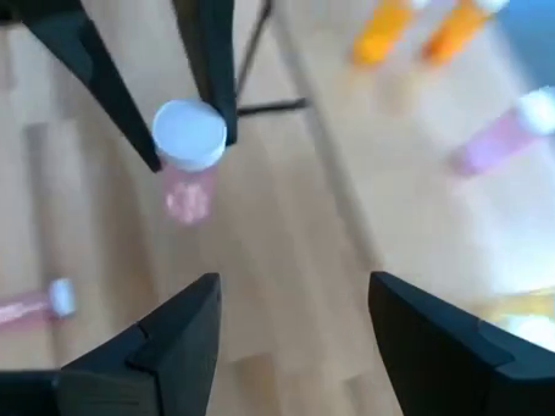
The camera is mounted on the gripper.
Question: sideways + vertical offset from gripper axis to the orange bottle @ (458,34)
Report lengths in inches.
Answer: 5.1 to the right / 3.2 up

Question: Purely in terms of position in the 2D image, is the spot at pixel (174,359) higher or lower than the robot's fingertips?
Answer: lower

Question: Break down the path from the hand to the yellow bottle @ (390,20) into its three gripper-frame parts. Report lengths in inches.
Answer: 2.8 to the right / 3.4 up / 7.3 forward

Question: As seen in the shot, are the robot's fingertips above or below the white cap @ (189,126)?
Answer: below

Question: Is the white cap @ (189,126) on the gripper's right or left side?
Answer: left

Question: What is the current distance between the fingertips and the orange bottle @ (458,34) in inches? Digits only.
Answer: 10.5

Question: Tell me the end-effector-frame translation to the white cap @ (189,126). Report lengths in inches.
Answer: 1.5 to the left / 1.4 up / 2.2 forward

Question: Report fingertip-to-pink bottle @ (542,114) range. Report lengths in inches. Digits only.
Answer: 7.9

